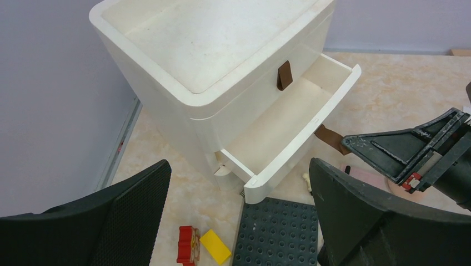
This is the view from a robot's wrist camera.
- Check whether the drawer located at <270, 146> lies right of the TCP.
A) No
B) Yes
- B
- Check whether the yellow brick lies right of the TCP.
A) No
B) Yes
- A
- Estimate how much forward motion is left before the fingertips draw level with the drawer located at <270, 146>.
A) 309 mm
B) 442 mm
C) 152 mm
D) 217 mm
- C
- What's the camera's distance to the yellow brick?
A) 223 mm
B) 375 mm
- B
